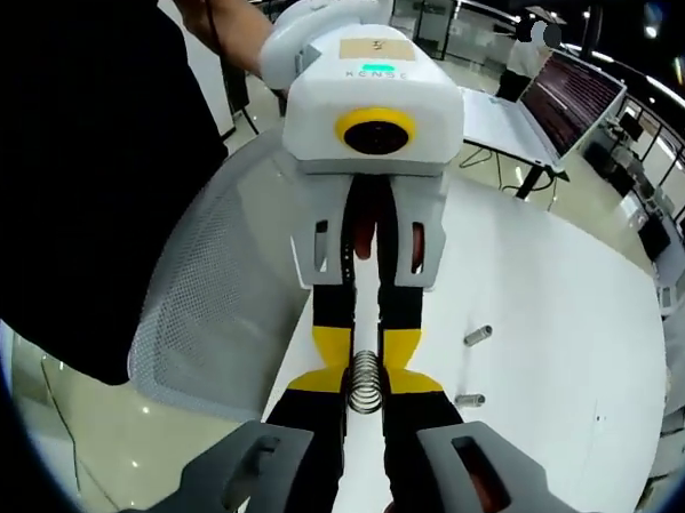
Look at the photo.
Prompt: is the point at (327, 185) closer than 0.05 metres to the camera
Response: nope

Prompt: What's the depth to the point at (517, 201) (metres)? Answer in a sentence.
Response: The camera is 0.451 metres from the point at (517, 201).

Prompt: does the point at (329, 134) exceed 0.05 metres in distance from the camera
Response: yep

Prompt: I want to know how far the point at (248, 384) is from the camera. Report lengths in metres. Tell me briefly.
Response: Somewhere near 0.262 metres.

